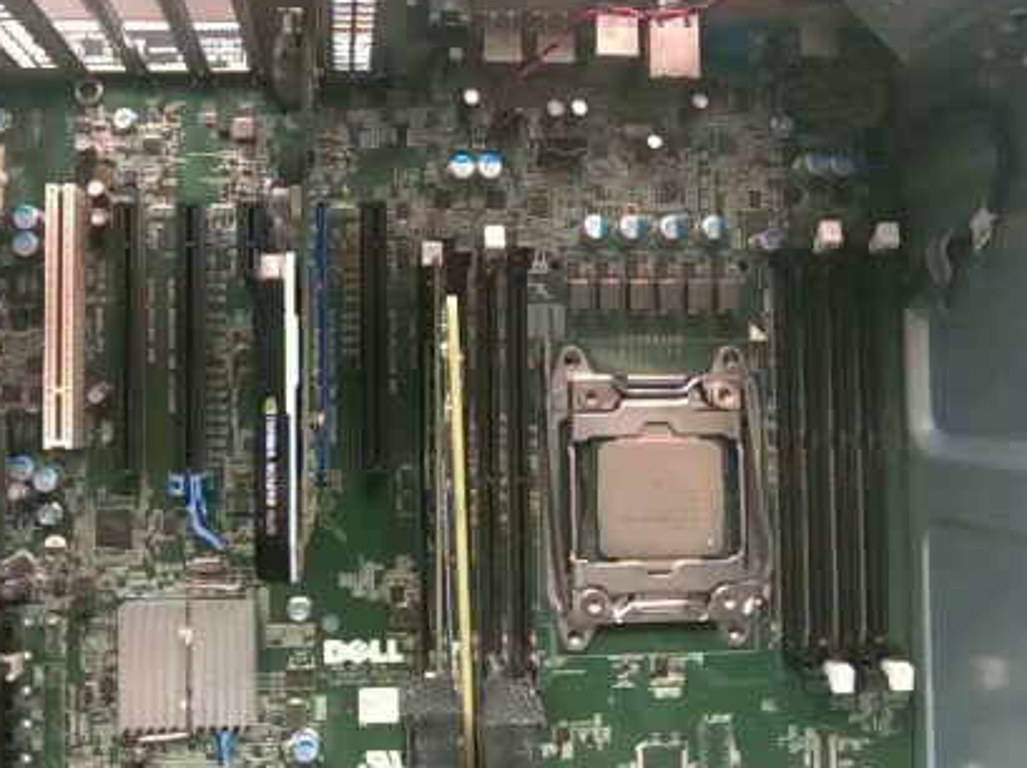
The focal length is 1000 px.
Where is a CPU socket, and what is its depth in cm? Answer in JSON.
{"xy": [654, 485], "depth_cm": 33.5}
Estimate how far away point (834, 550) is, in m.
0.34
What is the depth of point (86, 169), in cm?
33.4
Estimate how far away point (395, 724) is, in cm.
33.3
